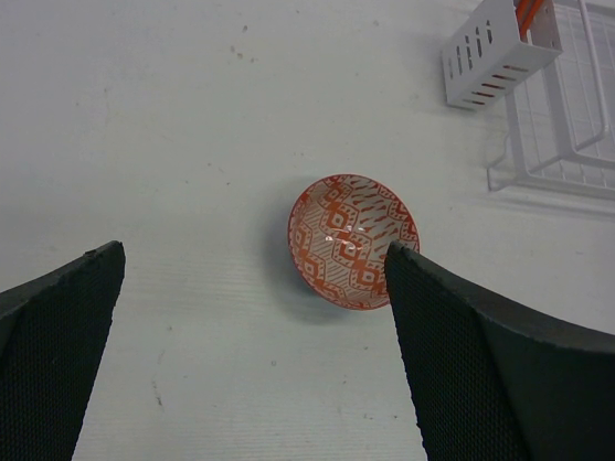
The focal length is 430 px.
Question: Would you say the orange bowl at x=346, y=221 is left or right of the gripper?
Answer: right

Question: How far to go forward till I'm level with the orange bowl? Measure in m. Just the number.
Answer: 0.177

